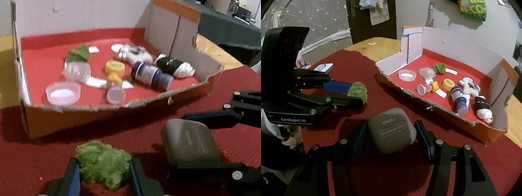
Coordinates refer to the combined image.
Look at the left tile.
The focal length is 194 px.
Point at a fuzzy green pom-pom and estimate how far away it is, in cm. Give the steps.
Pixel: (102, 164)
Edges: (94, 183), (107, 144)
Apparent size = sqrt((107 - 94)^2 + (183 - 144)^2) = 41 px
Actual size: about 2.5 cm
Distance = focal length * actual size / apparent size = 194 * 2.5 / 41 = 11.8 cm
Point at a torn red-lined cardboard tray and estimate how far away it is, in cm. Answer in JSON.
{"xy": [103, 114], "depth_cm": 16.5}
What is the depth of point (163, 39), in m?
0.324
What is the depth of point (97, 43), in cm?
32.6
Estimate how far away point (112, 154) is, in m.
0.112
